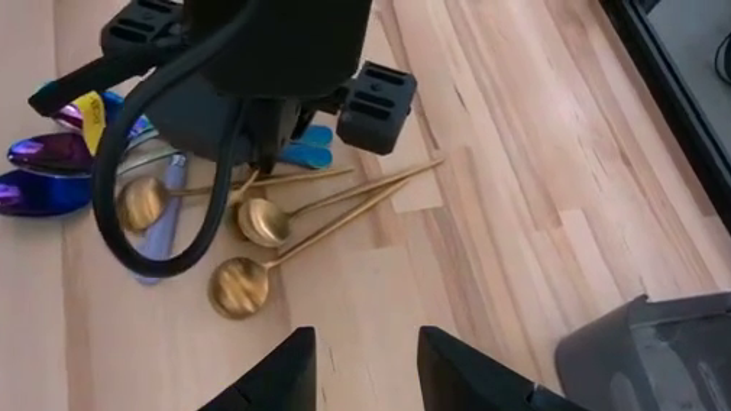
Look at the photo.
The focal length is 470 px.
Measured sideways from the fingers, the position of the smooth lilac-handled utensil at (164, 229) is 0.122 m to the left.
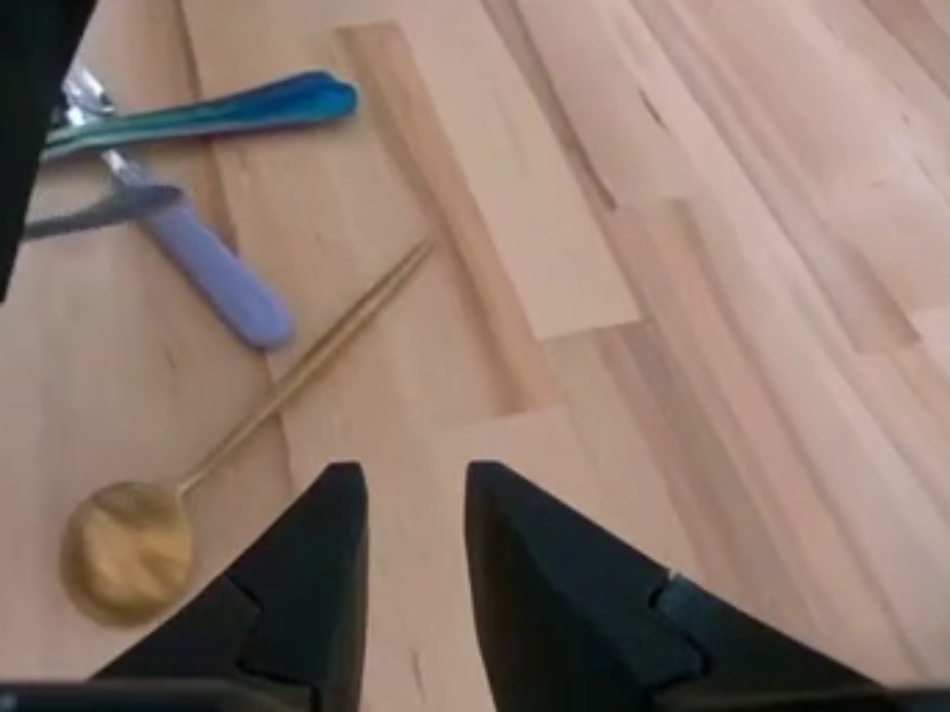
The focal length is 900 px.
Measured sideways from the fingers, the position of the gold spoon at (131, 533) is 0.071 m to the left.
